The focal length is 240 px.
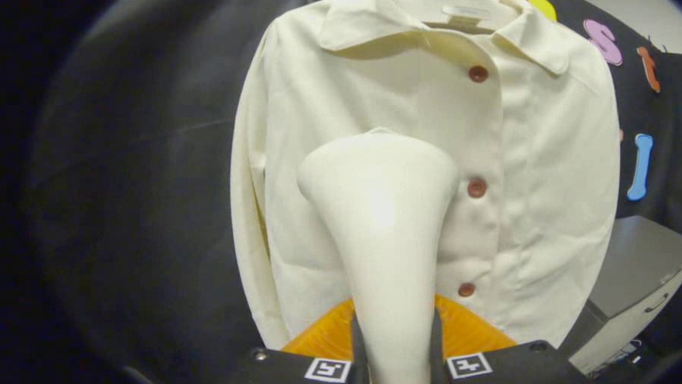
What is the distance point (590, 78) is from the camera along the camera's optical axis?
0.115 m

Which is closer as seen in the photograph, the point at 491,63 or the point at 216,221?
the point at 491,63

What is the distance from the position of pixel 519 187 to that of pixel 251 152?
230mm

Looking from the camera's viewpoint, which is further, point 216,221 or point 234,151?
point 216,221

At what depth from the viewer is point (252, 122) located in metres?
0.204

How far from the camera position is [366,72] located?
0.166 m

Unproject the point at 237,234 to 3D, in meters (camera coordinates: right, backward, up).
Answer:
(-0.106, -0.223, -0.047)

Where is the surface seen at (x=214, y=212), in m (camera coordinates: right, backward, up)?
(-0.218, -0.370, -0.039)

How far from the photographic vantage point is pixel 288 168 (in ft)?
0.631

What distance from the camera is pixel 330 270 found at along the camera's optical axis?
19.4 centimetres

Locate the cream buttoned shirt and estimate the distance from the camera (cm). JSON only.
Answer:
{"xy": [537, 161], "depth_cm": 14.6}

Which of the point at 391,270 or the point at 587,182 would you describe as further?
the point at 587,182

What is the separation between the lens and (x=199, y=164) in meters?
0.347

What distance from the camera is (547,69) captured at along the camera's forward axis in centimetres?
12.4

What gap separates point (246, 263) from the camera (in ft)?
0.735

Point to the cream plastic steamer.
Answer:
[382,214]

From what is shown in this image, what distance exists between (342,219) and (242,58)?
42.1cm

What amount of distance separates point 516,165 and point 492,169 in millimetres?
22

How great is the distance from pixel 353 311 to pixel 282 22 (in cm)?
27.9
